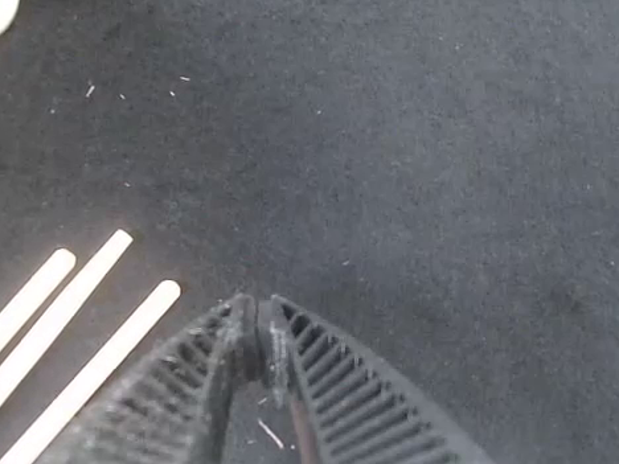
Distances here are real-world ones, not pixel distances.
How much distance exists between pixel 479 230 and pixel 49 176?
120 mm

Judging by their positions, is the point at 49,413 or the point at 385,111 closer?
the point at 49,413

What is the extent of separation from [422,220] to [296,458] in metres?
0.07

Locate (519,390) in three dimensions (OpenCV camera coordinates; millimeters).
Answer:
(58, 44, 165)

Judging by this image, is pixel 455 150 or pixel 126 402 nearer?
pixel 126 402

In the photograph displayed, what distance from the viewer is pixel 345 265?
0.544 feet

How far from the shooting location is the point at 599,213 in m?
0.18

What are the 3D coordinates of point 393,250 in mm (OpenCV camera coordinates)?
(24, 5, 169)

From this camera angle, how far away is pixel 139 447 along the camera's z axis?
8.8cm

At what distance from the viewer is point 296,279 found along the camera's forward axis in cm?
16.2

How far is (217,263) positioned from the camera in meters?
0.16

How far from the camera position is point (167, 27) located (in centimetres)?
17.4

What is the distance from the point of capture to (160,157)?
16.4 cm

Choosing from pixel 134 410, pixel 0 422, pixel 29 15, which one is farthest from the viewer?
pixel 29 15

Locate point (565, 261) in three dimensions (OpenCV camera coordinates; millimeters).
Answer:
(75, 9, 177)

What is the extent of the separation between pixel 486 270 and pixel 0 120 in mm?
139

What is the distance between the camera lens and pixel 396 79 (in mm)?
182

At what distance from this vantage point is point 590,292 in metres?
0.18

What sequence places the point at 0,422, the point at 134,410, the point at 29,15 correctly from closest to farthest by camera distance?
1. the point at 134,410
2. the point at 0,422
3. the point at 29,15

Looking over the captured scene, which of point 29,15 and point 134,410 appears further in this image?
point 29,15

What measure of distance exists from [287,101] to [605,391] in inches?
4.81

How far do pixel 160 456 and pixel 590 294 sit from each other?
0.14 m

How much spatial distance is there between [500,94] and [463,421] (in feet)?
0.32
